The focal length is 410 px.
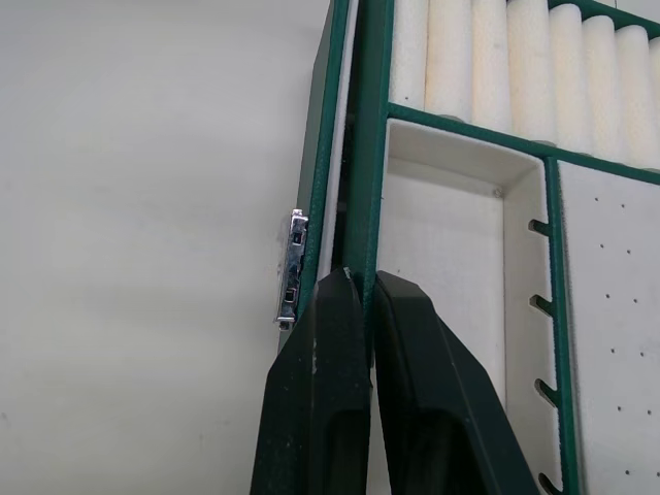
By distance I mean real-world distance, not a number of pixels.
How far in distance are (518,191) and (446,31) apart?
58 millimetres

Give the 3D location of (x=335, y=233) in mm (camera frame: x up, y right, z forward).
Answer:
(3, 2, 104)

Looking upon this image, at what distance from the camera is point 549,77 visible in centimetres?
13.7

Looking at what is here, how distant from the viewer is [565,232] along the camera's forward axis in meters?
0.12

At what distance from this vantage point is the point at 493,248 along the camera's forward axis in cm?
13.5

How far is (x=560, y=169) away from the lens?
12.6 cm

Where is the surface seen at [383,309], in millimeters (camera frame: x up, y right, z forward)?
(-12, 10, 78)

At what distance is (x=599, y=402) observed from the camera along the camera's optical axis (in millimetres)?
106

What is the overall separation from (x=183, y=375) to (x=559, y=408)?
120mm

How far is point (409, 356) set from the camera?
2.58 inches

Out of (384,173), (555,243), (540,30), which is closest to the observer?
(384,173)

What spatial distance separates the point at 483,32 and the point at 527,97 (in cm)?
2.7

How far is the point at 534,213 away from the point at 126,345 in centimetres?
14.7

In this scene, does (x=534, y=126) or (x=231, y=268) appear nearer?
(x=534, y=126)

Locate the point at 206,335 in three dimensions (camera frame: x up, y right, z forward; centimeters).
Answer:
(-3.3, -4.6, 15.0)

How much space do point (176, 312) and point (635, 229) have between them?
159 millimetres

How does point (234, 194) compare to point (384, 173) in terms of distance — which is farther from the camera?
point (234, 194)

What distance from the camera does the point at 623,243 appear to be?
0.401 feet

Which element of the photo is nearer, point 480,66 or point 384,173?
point 384,173

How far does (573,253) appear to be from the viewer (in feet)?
0.39

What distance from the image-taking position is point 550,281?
0.382ft

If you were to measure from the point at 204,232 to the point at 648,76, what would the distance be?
0.593 ft

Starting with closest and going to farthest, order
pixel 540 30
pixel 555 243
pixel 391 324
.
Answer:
1. pixel 391 324
2. pixel 555 243
3. pixel 540 30
